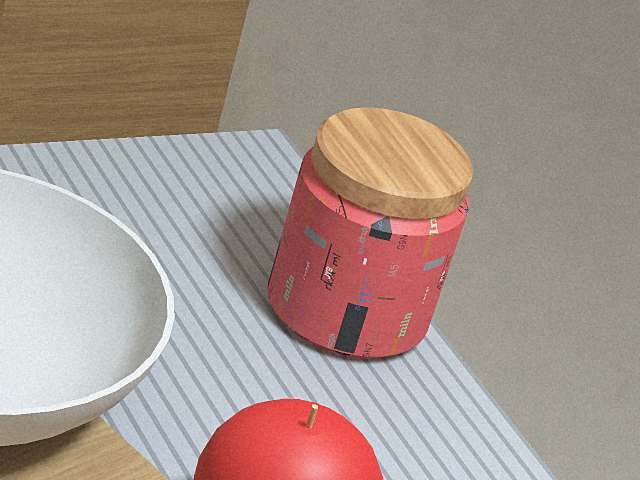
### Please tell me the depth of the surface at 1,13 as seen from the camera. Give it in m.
2.184 metres

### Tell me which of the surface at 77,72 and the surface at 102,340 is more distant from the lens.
the surface at 77,72

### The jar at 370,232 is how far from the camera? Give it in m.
0.890 metres

